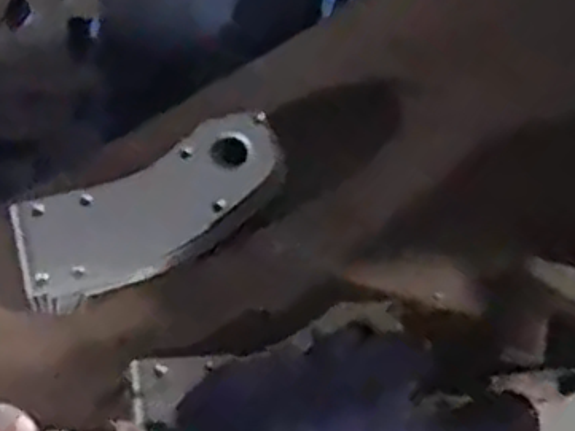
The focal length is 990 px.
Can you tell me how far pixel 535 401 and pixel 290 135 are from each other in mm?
364

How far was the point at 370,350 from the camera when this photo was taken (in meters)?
0.475

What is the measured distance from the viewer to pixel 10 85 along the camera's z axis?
0.803 metres

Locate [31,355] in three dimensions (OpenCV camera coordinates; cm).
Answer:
(-16.6, 9.0, 62.8)

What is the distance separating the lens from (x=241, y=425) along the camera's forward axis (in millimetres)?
460

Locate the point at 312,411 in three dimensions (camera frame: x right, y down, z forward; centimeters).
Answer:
(1.0, 8.8, 45.9)

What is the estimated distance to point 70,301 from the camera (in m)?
0.600

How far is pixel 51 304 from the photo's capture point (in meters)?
0.589

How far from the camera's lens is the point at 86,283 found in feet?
1.944

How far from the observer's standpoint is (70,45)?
80.5 cm

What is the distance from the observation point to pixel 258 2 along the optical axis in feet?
3.733

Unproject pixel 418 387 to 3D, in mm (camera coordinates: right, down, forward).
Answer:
(59, 80, 478)

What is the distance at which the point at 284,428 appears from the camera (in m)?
0.456
